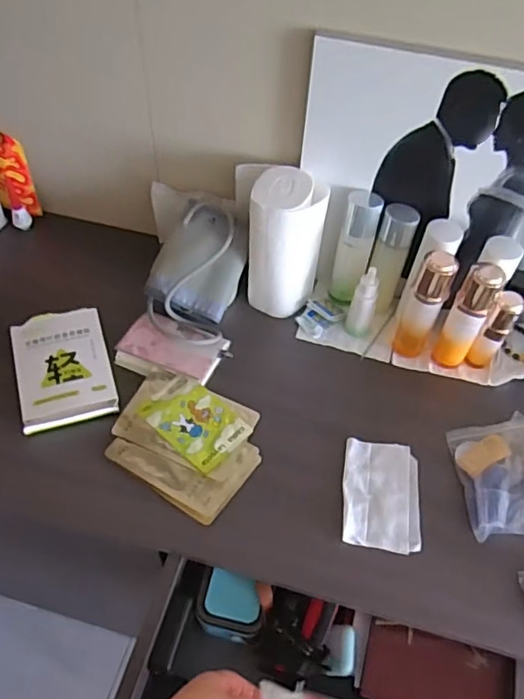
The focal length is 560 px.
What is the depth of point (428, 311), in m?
0.716
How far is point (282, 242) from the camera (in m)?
0.735
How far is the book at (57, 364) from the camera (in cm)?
75.3
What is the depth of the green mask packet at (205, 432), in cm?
72.1
